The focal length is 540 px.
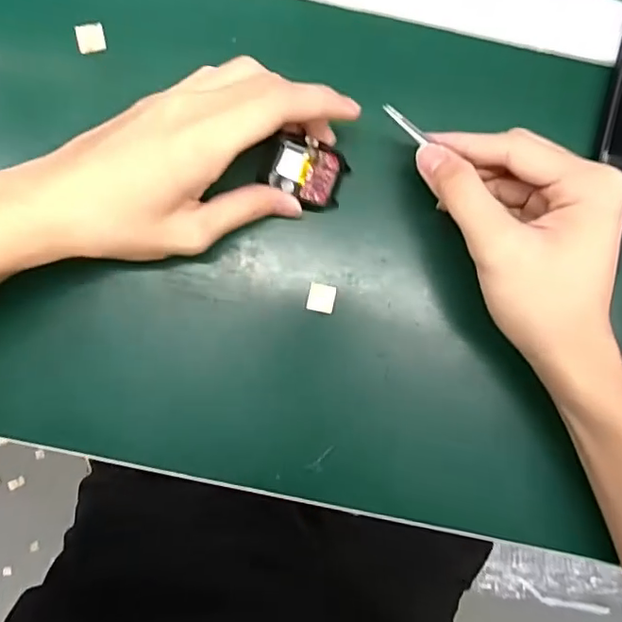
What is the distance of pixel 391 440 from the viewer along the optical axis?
1.186 ft

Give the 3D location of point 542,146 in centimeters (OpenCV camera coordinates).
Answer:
(11.3, -8.1, 26.0)

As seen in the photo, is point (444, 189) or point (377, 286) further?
point (377, 286)

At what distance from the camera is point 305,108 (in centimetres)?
25.5

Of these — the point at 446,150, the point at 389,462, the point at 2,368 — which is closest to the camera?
the point at 446,150

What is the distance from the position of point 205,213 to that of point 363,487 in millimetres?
207

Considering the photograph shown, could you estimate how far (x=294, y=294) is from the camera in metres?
0.33

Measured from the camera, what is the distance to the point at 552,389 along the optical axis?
0.948 feet

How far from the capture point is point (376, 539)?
1.697 ft

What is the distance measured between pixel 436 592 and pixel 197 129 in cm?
45.6

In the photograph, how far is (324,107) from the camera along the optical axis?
259 mm

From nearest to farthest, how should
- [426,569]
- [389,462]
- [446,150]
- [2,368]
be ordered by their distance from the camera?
[446,150] → [2,368] → [389,462] → [426,569]

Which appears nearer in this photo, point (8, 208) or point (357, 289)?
point (8, 208)

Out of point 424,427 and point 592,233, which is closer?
point 592,233

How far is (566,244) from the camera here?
0.26 metres

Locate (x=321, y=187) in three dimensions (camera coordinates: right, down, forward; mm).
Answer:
(6, -73, 312)

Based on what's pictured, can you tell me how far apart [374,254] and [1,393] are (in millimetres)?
240

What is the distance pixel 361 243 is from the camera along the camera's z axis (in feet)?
1.07

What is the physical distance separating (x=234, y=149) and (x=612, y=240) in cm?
18.5

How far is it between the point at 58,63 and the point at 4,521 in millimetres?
838

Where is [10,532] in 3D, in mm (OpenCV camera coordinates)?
(-564, 412, 1037)

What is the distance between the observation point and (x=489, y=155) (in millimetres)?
274
